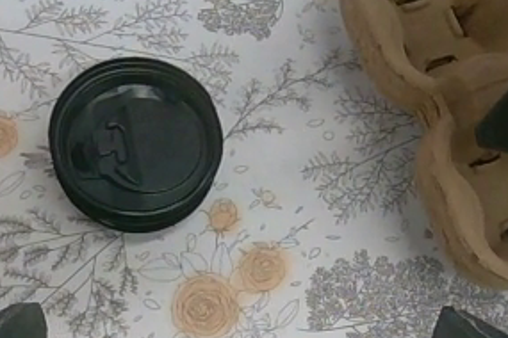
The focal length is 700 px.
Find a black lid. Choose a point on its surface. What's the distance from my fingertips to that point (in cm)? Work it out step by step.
Where the fingertips would meet: pixel (239, 324), depth ≈ 14.9 cm
Black lid: pixel (136, 127), depth ≈ 38.8 cm
Forward = object depth − fingertip depth = 38.8 − 14.9 = 23.9 cm
Right of the fingertips ≈ -5.9 cm
Down from the fingertips ≈ -8.0 cm
Total distance = √(forward² + right² + down²) = √(23.9² + (-5.9)² + (-8.0)²) = 25.9 cm
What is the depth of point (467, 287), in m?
0.431
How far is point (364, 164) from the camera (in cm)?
43.5
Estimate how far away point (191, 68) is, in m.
0.432
